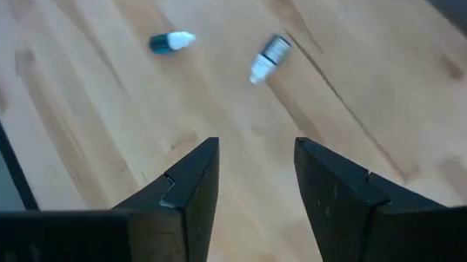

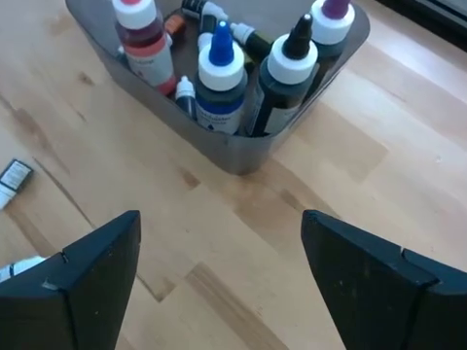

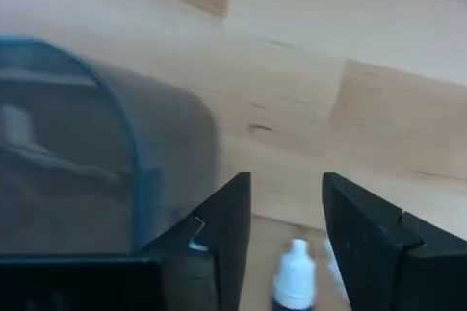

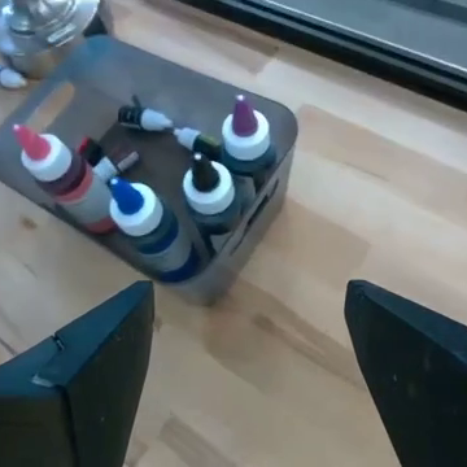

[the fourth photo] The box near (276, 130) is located 175 mm from the end effector's fingertips.
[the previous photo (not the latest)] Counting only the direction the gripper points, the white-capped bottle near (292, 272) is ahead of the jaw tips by 11 mm.
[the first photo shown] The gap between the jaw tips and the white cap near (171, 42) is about 209 mm.
